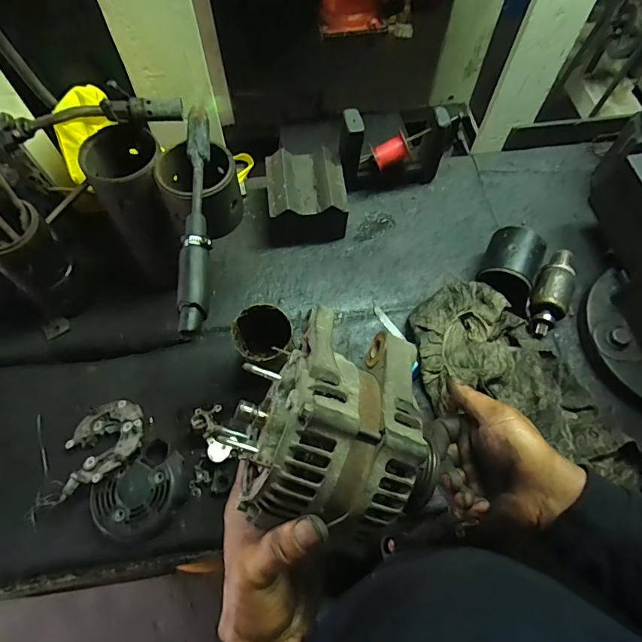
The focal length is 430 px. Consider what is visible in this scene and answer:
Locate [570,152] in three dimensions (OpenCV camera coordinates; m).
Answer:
(0.471, -0.317, 0.815)

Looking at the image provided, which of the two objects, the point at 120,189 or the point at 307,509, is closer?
the point at 307,509

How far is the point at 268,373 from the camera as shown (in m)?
0.290

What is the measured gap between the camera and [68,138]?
1.855ft

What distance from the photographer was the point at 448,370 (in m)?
0.590

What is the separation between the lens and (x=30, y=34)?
5.475 feet

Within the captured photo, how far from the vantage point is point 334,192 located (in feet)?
2.136

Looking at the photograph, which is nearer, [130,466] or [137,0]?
[130,466]

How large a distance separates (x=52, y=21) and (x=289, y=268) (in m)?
1.792

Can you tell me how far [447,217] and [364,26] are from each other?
1.235 ft

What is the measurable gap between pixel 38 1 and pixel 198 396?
1884 mm

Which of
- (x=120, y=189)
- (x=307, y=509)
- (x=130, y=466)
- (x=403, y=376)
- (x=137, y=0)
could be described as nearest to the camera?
(x=307, y=509)

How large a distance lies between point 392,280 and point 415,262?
52 millimetres

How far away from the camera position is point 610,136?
0.776 metres

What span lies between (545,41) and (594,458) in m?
0.692

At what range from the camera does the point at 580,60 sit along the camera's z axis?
98.3cm

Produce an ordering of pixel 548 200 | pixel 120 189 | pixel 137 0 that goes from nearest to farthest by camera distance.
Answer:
pixel 120 189 < pixel 137 0 < pixel 548 200

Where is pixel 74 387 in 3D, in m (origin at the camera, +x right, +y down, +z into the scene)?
(-0.349, 0.094, 0.613)

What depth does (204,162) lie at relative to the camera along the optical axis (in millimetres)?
472

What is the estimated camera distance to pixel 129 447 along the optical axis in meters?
0.535

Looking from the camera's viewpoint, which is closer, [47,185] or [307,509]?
[307,509]

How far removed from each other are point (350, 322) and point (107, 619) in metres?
1.211

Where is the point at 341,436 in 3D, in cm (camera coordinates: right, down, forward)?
(1.2, 6.6, 24.6)
